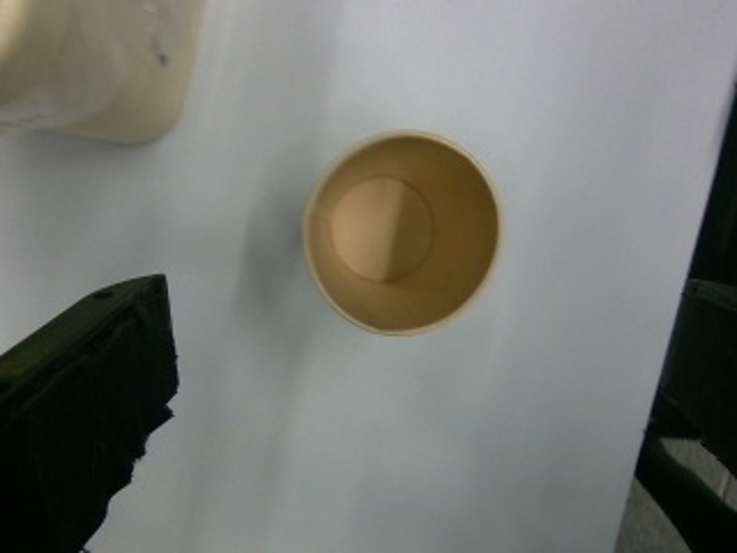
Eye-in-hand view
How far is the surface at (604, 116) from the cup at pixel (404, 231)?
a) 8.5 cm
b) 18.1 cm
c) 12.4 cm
c
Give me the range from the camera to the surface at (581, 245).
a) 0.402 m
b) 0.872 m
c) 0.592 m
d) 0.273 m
d
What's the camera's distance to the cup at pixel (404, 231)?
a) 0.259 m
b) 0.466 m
a
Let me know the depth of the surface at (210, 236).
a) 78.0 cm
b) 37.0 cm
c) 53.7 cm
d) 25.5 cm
d
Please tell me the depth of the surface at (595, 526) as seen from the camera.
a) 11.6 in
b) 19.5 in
a
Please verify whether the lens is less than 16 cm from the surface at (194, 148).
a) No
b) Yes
a
